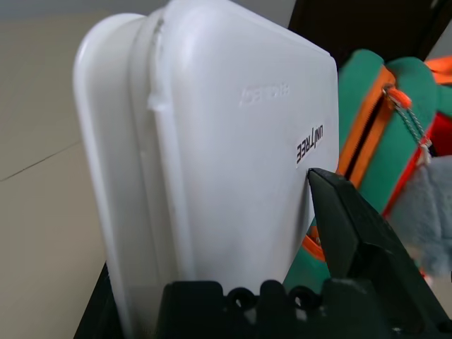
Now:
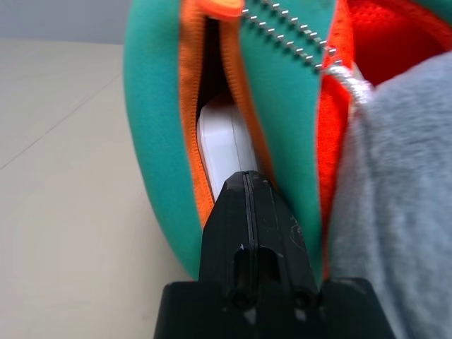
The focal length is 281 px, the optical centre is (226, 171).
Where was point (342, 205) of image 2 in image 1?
[412, 202]
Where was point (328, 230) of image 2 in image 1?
[403, 210]
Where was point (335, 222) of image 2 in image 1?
[408, 207]
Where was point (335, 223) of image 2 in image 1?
[408, 208]
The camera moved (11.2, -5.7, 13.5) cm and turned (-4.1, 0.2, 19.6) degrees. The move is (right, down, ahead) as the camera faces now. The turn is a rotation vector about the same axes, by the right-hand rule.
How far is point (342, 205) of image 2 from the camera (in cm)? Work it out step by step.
Same point in image 1: (412, 202)
Lens distortion: small
Corrected for the turn = (412, 202) rotated by (4.1, -0.2, -19.6) degrees = (407, 118)
Disparity in y = 118 - 205 = -87 px
Pixels from centre = 118 - 171 = -53 px
Depth = (focal length · move down - pixels from centre · move ahead) / disparity = (281 · (-5.7) - (-53) · 13.5) / (-87) = (-1601.7 - (-715.5)) / (-87) = -886.2 / (-87) = 10.2 cm
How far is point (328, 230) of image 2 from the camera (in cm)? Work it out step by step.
Same point in image 1: (403, 210)
Lens distortion: small
Corrected for the turn = (403, 210) rotated by (4.1, -0.2, -19.6) degrees = (401, 129)
Disparity in y = 129 - 230 = -101 px
Pixels from centre = 129 - 171 = -42 px
Depth = (focal length · move down - pixels from centre · move ahead) / disparity = (281 · (-5.7) - (-42) · 13.5) / (-101) = (-1601.7 - (-567)) / (-101) = -1034.7 / (-101) = 10.2 cm
